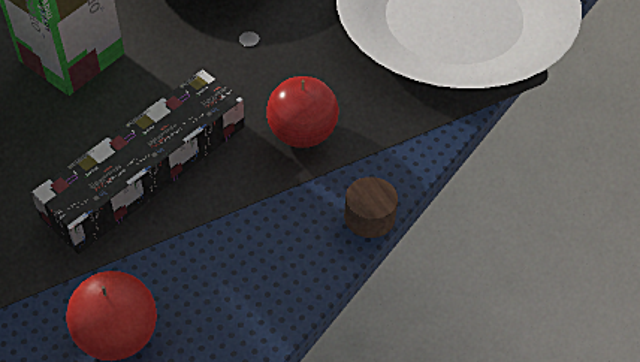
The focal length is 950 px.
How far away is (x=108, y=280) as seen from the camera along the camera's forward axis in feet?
2.219

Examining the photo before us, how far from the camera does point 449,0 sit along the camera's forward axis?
940mm

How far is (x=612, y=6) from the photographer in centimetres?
196.1

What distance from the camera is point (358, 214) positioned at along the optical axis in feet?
2.481

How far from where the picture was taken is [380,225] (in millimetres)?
763

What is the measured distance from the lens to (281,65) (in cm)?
88.9

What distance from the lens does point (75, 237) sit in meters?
0.739

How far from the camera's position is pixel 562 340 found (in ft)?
4.934

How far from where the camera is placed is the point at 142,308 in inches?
26.52
